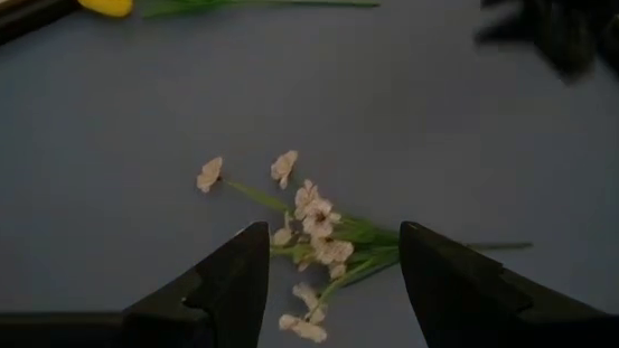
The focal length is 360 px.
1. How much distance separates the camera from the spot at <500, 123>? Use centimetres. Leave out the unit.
45.2
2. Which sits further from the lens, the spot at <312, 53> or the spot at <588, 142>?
spot at <588, 142>
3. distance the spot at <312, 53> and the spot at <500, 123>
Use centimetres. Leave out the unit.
25.0
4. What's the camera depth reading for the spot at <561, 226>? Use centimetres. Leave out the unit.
43.3
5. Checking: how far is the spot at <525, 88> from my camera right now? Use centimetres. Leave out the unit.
48.4
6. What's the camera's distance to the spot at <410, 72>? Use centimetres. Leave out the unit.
43.2
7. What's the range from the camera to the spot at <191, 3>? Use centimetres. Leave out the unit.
36.2
